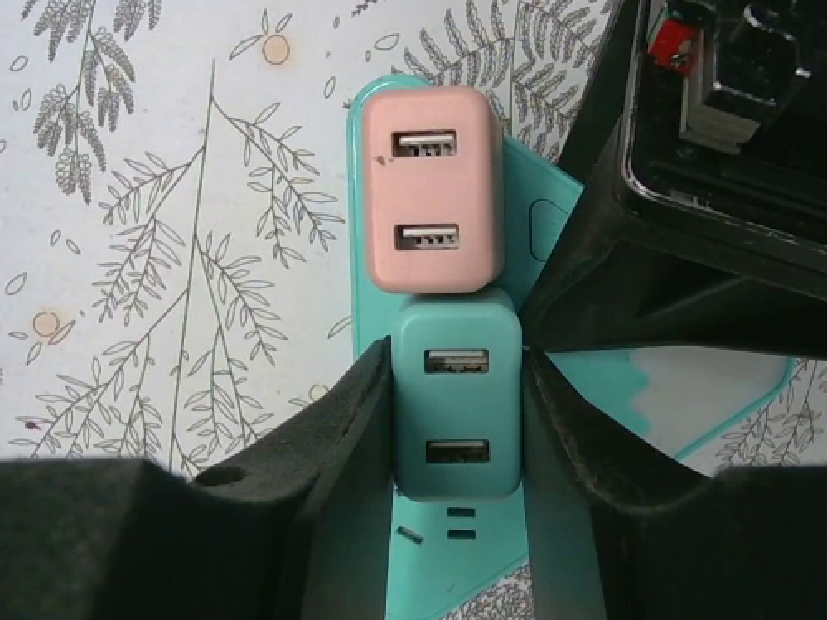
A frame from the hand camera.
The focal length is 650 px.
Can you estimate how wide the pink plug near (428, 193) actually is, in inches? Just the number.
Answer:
1.1
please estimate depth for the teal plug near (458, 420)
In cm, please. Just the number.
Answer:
12.5
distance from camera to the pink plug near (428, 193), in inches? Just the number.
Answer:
4.9
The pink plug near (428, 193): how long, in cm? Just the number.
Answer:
4.0
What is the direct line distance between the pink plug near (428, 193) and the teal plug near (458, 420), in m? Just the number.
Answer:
0.044
